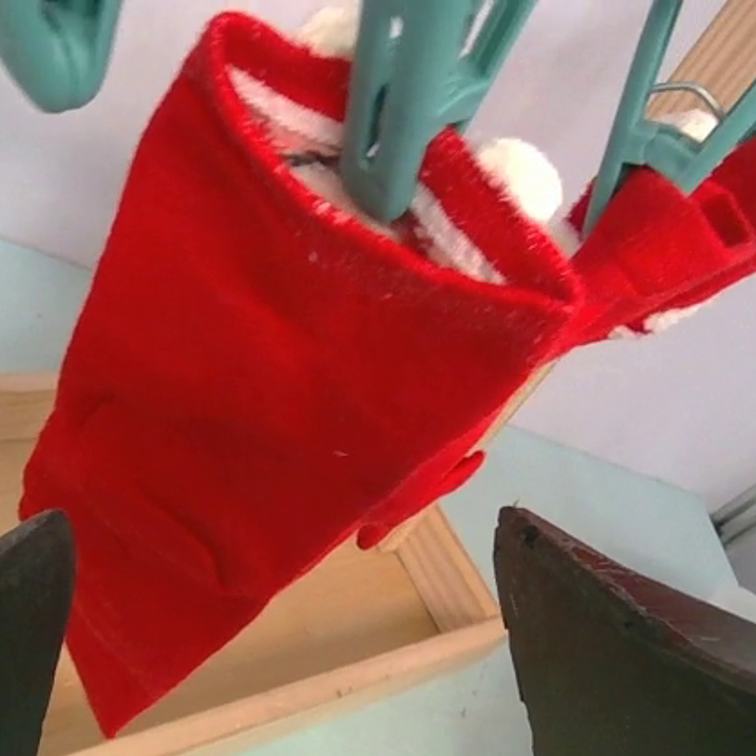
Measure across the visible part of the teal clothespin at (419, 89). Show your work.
Real size ≈ 2.1 cm
Opposite edges: (355, 55), (471, 118)
Apparent size = √((471 - 355)² + (118 - 55)²) = 132 px
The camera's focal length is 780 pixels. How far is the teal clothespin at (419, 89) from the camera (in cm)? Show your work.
Depth = focal length × real size / apparent size = 780 × 2.1 / 132 = 12.4 cm
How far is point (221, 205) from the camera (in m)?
0.13
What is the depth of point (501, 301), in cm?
11.5
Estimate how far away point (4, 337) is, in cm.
54.0
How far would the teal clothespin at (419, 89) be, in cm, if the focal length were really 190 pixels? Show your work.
Depth = focal length × real size / apparent size = 190 × 2.1 / 132 = 3.0 cm
